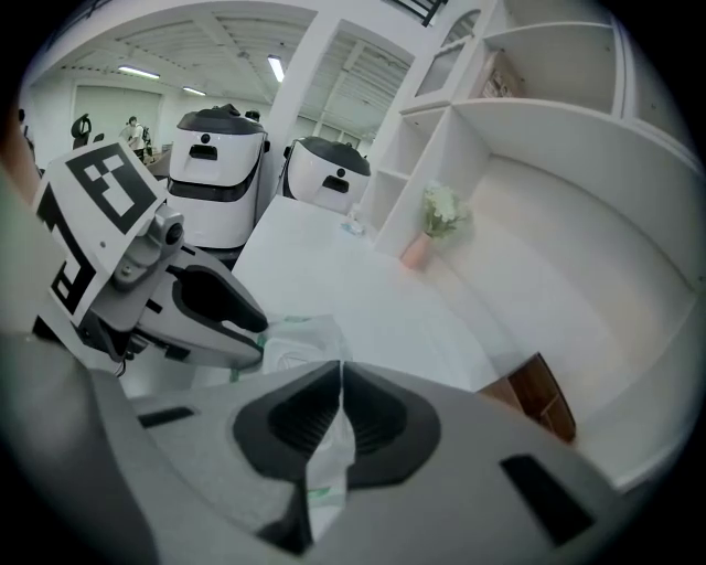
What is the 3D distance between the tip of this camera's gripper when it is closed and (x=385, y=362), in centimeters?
16.5

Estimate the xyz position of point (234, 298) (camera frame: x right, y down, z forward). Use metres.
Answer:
(-0.106, 0.017, 0.141)

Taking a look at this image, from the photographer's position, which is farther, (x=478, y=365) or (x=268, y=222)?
(x=268, y=222)

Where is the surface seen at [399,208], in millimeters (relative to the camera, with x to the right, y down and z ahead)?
(167, -221, 465)

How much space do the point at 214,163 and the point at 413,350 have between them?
1178 mm

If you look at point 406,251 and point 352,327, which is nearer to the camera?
point 352,327

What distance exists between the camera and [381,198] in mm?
679

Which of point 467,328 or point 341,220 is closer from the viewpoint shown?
point 467,328

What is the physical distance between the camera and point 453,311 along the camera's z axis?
0.451m

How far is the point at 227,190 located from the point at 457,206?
110.5 cm

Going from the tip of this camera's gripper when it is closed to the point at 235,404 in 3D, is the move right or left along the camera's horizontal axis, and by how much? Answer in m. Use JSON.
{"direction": "left", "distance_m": 0.035}

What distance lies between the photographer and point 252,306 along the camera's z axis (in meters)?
0.153

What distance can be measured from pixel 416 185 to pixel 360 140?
5265mm

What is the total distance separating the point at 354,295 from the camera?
0.333 metres

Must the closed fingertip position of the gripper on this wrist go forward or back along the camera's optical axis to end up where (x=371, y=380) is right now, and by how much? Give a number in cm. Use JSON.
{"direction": "back", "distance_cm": 2.3}

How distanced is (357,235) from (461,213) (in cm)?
34.1

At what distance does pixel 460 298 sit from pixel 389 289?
252 mm

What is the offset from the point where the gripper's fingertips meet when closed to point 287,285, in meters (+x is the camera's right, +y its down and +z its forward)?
(-0.093, -0.045, 0.173)

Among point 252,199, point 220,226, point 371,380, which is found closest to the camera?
point 371,380

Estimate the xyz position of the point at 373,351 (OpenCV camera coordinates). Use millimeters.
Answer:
(45, 111, 246)

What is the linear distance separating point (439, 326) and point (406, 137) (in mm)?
709

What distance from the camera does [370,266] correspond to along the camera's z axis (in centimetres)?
45.2

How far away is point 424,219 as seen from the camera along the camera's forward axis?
1.583ft

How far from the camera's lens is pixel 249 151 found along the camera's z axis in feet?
2.423

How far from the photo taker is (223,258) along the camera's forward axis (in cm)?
96.2

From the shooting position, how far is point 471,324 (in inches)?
15.77

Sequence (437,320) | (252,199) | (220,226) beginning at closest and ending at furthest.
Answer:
(437,320) → (220,226) → (252,199)
